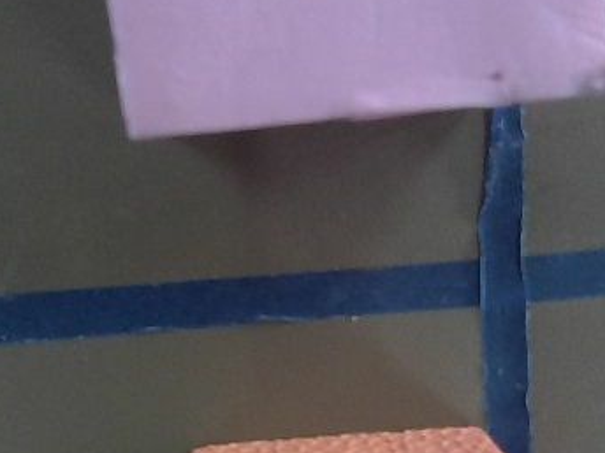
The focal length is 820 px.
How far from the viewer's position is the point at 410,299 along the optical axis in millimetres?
166

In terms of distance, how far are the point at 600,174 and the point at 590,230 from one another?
1.2 cm

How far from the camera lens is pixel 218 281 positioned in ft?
0.531

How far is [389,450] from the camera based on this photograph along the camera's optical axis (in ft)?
0.521

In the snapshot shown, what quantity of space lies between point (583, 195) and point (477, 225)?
0.023 meters

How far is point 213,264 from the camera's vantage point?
0.529 feet

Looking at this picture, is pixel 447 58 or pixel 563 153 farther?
pixel 563 153

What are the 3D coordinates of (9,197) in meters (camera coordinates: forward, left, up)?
(0.156, 0.056, 0.006)

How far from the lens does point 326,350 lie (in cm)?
16.6

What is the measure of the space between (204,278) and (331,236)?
0.087ft

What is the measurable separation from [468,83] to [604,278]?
8.5 centimetres

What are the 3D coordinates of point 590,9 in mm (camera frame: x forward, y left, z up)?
(101, -36, 27)

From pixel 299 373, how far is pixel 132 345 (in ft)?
0.111

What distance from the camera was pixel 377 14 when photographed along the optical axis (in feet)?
0.326

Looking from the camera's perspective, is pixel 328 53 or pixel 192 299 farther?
pixel 192 299

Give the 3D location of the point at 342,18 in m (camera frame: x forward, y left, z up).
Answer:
(0.099, -0.005, 0.025)

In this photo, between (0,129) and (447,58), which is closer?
(447,58)

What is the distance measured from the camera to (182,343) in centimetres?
16.3

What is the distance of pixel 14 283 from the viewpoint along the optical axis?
15.8 cm

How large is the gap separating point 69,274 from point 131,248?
1.3 centimetres

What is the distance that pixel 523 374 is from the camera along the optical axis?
0.171 meters
